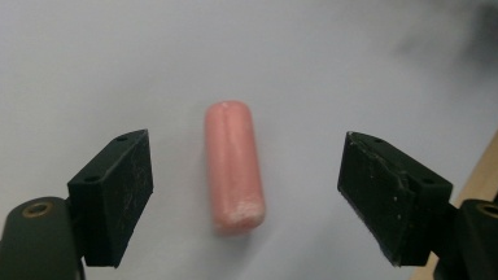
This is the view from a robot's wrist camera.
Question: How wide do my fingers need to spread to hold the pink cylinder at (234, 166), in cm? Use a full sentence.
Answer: The width of the pink cylinder at (234, 166) is 3.1cm.

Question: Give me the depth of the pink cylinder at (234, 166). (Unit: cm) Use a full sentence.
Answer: The range from the camera to the pink cylinder at (234, 166) is 15.5cm.

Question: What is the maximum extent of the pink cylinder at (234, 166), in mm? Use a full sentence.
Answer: The true length of the pink cylinder at (234, 166), not its pixel size, is 77mm.

